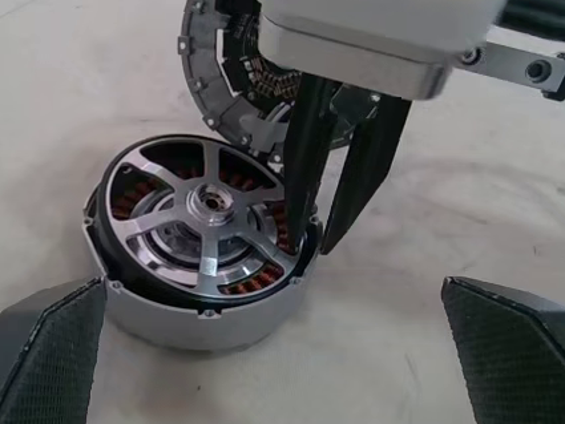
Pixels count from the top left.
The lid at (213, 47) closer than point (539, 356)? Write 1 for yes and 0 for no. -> 0
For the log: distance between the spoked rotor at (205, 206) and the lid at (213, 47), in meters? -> ~0.060m
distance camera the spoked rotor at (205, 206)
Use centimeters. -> ~19.7cm
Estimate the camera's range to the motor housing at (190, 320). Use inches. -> ~6.9in
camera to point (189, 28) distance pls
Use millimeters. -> ~197mm
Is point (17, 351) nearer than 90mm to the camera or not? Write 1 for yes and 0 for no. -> 1
